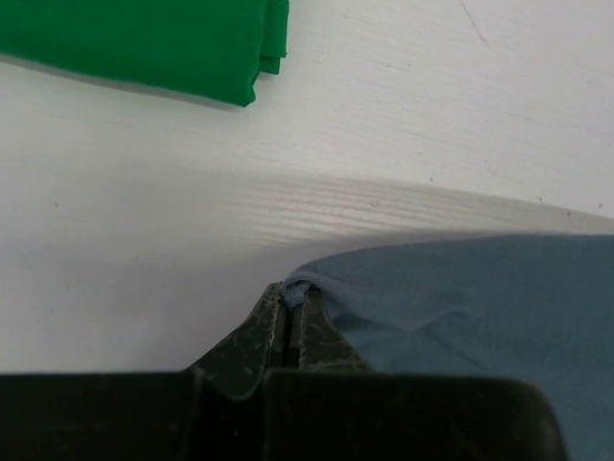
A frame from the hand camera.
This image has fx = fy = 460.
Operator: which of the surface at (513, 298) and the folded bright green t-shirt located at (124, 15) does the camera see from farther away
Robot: surface at (513, 298)
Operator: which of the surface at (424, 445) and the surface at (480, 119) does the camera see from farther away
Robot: surface at (480, 119)
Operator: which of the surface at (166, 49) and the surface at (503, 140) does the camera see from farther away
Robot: surface at (503, 140)
